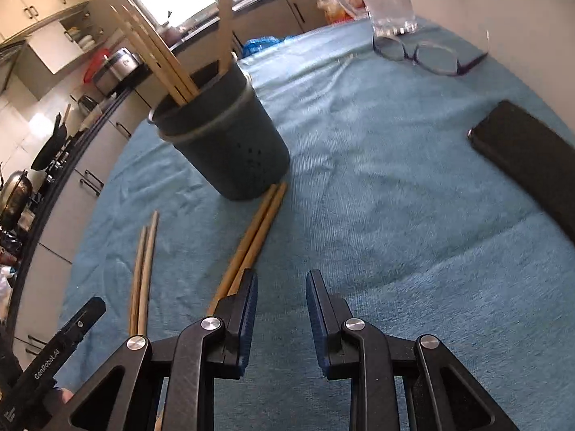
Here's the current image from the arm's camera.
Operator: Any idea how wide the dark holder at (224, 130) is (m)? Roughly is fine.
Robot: 0.07 m
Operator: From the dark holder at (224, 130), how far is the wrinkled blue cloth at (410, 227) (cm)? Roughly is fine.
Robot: 13 cm
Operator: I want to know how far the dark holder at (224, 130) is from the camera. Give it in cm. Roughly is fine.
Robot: 16 cm
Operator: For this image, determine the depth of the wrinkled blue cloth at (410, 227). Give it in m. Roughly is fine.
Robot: 0.14 m
